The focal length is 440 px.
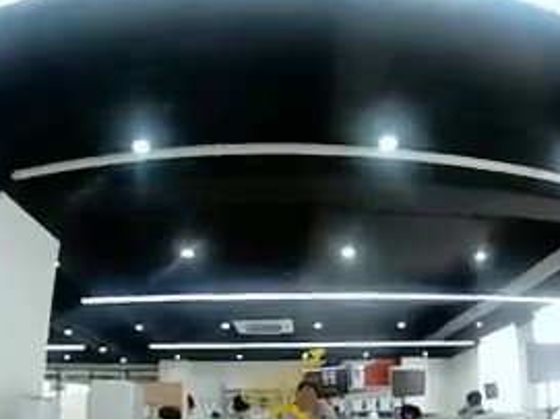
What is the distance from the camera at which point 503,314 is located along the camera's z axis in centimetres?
548.1

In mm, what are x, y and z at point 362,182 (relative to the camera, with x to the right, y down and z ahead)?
(651, -229, 3472)

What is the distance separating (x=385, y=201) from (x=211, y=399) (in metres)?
3.41

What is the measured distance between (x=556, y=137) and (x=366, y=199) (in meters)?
1.66

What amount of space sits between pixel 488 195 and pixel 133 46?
9.619 feet

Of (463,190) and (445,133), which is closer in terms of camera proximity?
(445,133)

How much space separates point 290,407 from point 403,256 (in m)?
2.76

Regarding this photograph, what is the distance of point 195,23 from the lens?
2.25 metres

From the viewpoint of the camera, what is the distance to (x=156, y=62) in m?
2.48

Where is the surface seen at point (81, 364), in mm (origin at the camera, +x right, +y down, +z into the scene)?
(-2693, 1940, 5182)

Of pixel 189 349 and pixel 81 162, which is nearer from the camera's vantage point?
pixel 81 162

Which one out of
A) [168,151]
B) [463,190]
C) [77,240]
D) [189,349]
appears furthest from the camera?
[189,349]

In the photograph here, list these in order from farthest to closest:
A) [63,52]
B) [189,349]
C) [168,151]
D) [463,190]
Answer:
[189,349] > [463,190] > [168,151] > [63,52]

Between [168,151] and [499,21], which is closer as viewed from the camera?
[499,21]

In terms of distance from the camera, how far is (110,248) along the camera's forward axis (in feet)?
14.42

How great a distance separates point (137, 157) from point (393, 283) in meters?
3.62

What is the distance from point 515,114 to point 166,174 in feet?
8.47

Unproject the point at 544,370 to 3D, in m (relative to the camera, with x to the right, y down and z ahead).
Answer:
(2.318, 1.251, 3.117)

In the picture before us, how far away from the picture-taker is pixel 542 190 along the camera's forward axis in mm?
3305

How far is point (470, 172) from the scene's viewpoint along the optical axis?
10.627 feet

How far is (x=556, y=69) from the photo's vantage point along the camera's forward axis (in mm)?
2230

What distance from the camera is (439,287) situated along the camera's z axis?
5.39 meters

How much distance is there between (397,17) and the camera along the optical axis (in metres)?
2.17
